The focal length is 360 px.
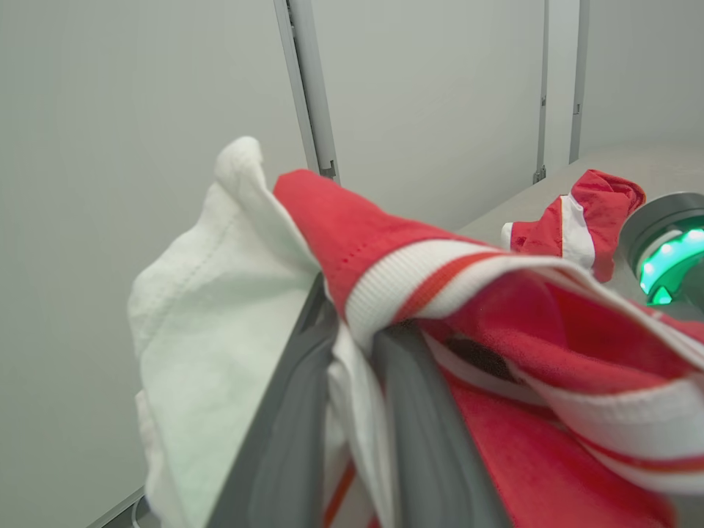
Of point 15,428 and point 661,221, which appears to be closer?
point 661,221

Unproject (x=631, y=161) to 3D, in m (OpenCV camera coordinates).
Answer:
(0.707, -0.258, 0.856)

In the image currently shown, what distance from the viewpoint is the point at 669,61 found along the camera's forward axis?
0.972 meters

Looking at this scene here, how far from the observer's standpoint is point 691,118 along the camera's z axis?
0.991 meters

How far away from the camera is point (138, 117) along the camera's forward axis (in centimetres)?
51.0

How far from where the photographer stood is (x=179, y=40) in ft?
1.700

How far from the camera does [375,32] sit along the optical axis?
0.741 m

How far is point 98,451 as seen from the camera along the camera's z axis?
58.5 centimetres

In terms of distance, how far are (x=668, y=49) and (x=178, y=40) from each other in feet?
4.279

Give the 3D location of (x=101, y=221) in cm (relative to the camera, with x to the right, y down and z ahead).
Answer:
(-35.5, -6.1, 51.3)

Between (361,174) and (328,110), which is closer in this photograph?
(328,110)

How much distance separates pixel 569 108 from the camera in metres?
1.232

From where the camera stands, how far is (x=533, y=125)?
1.322 m

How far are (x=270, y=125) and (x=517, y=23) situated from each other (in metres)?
0.957

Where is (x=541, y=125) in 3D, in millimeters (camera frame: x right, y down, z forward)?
(741, -541, 1346)

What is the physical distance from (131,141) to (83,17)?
0.158 meters

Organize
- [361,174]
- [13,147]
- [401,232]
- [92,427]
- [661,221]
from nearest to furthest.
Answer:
[401,232]
[661,221]
[13,147]
[92,427]
[361,174]

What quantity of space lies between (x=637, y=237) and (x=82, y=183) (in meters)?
0.603

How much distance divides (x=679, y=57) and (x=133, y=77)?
1384mm

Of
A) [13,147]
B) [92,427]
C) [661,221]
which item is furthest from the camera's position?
[92,427]

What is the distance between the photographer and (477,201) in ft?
3.923

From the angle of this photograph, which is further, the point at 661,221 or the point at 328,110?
the point at 328,110

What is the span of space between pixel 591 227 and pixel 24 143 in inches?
28.34
